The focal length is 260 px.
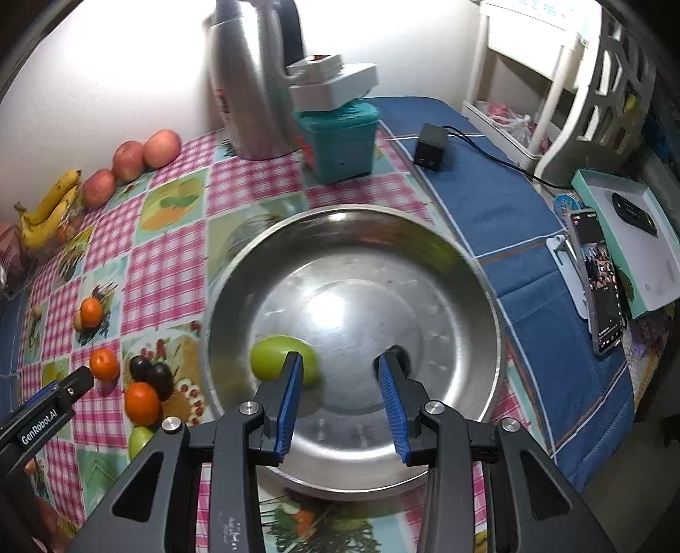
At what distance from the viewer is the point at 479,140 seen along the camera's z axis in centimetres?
34.1

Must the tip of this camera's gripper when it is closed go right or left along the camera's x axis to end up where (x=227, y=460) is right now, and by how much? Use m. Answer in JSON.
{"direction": "left", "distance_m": 0.030}

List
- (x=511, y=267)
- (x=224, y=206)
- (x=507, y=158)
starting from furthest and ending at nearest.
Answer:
(x=507, y=158), (x=224, y=206), (x=511, y=267)

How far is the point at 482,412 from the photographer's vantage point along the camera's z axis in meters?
0.147

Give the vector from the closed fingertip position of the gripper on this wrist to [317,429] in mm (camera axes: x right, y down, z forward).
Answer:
(-17, 67, 47)

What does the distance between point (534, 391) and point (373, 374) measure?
6.05 inches

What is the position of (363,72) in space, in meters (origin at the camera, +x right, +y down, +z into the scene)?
(0.026, -0.238, 0.207)

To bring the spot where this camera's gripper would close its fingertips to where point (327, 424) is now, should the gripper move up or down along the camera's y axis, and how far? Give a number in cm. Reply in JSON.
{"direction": "down", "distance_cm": 6.3}

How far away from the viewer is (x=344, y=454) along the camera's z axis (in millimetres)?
166

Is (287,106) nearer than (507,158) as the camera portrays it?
Yes

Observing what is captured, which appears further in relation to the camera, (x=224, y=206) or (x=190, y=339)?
(x=224, y=206)

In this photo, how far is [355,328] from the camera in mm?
213

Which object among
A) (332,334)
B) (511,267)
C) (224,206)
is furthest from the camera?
(224,206)

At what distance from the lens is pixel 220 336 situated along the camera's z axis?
189 millimetres

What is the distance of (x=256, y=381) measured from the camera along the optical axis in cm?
19.3

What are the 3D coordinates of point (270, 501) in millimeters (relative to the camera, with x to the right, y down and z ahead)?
(-52, 160, 147)

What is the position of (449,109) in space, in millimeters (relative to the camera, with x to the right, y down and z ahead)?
(222, -367, 397)

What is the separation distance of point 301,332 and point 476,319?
14.5cm

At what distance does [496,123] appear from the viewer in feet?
1.175

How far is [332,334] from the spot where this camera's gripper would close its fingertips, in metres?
0.082

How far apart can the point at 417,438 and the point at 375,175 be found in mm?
295

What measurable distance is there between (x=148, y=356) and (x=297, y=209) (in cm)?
22.3

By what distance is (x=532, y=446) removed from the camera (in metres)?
0.051

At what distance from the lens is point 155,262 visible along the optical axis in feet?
0.827

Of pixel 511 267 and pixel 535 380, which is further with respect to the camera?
pixel 511 267

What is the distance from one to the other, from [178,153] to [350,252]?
37.7cm
